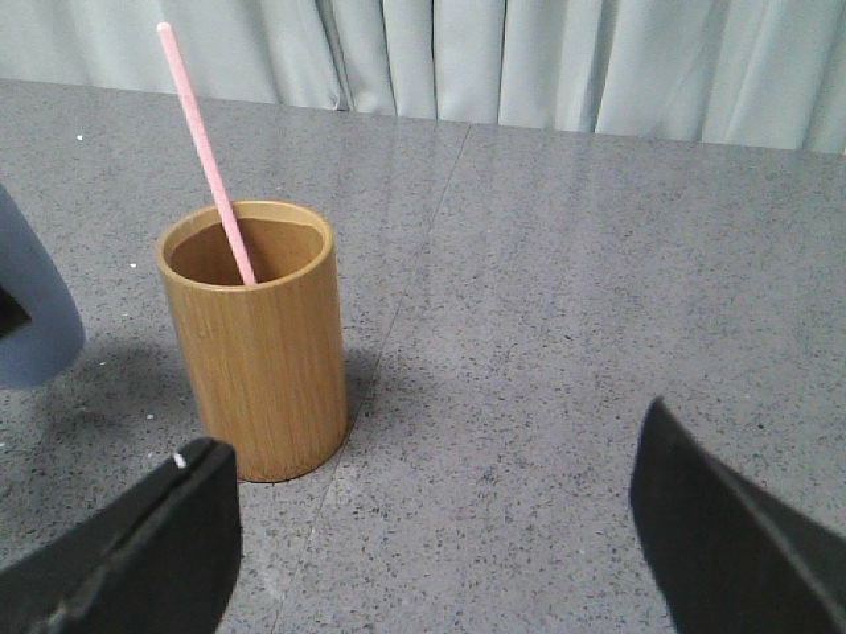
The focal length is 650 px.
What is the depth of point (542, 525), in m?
0.336
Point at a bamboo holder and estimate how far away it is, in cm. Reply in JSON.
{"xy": [262, 349], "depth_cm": 30.0}
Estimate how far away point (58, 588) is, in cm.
7.0
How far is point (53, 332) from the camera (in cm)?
34.7
